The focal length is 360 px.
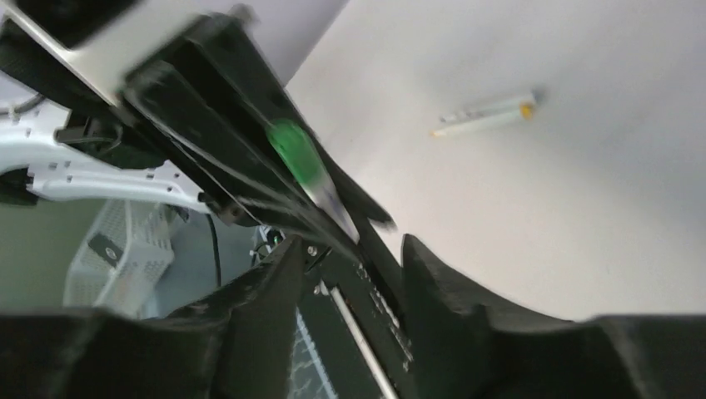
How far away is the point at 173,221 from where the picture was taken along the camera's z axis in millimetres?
804

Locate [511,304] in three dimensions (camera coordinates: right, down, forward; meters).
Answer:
(0.035, 0.024, 0.081)

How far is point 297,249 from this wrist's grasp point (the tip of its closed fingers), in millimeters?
27

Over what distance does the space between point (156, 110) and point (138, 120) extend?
2.2 centimetres

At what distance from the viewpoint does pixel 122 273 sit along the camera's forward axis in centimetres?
67.9

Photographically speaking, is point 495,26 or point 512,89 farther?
point 495,26

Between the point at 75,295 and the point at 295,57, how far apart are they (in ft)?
2.529

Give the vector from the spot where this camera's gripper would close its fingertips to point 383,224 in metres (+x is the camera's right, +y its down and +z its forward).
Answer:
(0.015, -0.005, 0.024)

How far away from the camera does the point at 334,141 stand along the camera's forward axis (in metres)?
0.542

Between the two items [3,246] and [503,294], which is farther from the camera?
[3,246]

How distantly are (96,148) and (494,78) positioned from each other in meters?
0.390

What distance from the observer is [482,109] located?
1.292 ft

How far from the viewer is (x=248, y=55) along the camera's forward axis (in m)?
0.162

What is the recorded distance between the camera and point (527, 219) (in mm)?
338

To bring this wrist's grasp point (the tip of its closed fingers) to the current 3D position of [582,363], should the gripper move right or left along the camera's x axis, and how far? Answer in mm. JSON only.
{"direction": "right", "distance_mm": 26}

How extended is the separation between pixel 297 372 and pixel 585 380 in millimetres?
487

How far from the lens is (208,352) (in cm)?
5.2

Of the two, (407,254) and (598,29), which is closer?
(407,254)

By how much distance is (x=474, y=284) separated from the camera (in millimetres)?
94

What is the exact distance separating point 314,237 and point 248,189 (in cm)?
4.3

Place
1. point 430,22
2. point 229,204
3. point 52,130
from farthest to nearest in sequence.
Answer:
1. point 430,22
2. point 52,130
3. point 229,204

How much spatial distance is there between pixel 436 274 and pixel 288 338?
2.11 inches

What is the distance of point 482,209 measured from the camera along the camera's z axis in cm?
37.0

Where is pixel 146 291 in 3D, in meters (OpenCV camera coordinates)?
(-0.451, 0.197, 0.766)

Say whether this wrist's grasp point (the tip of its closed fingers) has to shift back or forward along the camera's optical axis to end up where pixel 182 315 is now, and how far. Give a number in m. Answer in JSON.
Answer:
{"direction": "back", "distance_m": 0.078}

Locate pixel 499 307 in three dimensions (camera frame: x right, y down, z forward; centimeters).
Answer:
(3.1, 2.3, 7.8)

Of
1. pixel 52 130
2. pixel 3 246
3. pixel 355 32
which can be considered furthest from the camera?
pixel 3 246
